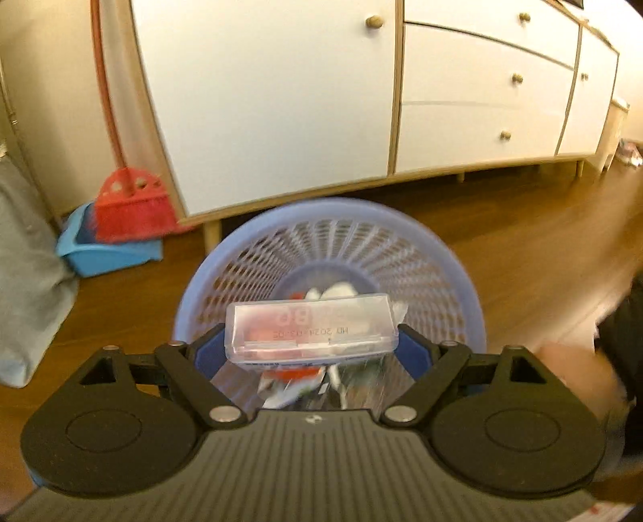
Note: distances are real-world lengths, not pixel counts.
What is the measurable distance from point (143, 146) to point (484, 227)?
825 millimetres

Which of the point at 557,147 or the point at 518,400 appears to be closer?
the point at 518,400

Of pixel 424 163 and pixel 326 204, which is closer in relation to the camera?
pixel 326 204

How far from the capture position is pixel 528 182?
2.627 ft

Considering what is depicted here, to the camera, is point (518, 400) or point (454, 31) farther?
point (454, 31)

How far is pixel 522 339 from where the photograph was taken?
1.393 feet

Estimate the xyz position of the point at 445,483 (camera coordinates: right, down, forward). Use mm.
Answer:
(23, 40, 43)

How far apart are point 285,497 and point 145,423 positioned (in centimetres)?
3.7

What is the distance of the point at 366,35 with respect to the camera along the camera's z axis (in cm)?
36.0

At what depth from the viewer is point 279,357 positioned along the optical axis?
0.378ft

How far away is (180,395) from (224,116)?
1.386ft

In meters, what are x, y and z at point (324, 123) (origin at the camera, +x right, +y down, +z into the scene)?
(0.003, -0.236, 0.444)

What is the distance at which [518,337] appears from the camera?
0.43 meters

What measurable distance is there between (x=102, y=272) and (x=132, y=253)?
0.317 feet

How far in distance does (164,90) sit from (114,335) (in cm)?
42.3

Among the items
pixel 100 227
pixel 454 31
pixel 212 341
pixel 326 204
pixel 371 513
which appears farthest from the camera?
pixel 100 227

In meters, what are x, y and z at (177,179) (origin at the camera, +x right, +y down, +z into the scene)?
(-0.227, -0.143, 0.417)

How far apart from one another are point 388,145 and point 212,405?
0.53m

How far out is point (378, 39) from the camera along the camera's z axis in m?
0.37

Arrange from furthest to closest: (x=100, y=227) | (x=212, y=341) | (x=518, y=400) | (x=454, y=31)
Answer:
1. (x=100, y=227)
2. (x=454, y=31)
3. (x=212, y=341)
4. (x=518, y=400)

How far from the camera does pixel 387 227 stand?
0.21m

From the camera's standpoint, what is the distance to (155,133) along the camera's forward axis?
1.173 feet

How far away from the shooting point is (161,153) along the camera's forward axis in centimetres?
38.1
